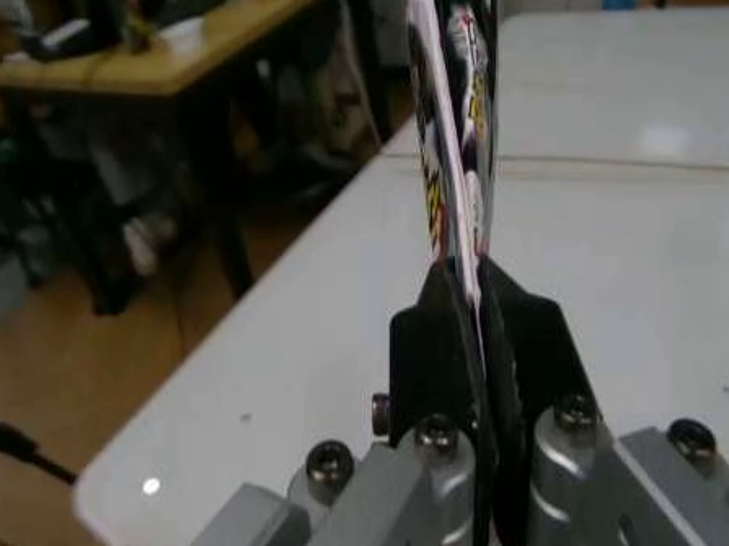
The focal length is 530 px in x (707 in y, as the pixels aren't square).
For this image, determine the depth of the flat printed wrapper. 13.6 centimeters.
I need to know which is nearer the camera, pixel (x=276, y=198) or pixel (x=274, y=307). Pixel (x=274, y=307).
How far is pixel (x=118, y=413) from where the picture was taken? 166.2 centimeters.
